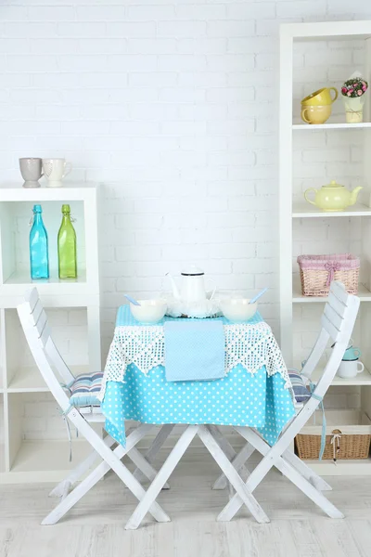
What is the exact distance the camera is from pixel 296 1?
3.97m

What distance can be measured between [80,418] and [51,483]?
2.25 ft

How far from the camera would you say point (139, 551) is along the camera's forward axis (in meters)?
3.21

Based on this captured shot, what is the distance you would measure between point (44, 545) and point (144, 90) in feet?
7.02

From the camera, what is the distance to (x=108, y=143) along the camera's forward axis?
4.06 metres

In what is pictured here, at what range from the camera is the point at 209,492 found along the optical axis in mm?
3764

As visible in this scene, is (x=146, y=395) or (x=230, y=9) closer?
(x=146, y=395)

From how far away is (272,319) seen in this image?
13.9 ft

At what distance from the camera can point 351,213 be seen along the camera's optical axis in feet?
12.3

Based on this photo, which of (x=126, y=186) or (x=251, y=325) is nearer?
(x=251, y=325)

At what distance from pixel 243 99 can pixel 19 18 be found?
1148 mm

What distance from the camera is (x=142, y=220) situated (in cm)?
414

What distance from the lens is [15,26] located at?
13.0 ft

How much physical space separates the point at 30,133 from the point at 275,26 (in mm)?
1294

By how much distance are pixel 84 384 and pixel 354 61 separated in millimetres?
2017

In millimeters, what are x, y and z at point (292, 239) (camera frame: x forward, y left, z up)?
(4168, -540, 199)

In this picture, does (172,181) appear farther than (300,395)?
Yes

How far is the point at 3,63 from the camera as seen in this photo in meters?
3.99

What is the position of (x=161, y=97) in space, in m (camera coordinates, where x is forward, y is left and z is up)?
(4.03, 0.12, 0.88)

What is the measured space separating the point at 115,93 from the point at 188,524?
204 cm

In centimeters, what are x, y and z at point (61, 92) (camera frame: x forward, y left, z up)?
(402, 60, 90)
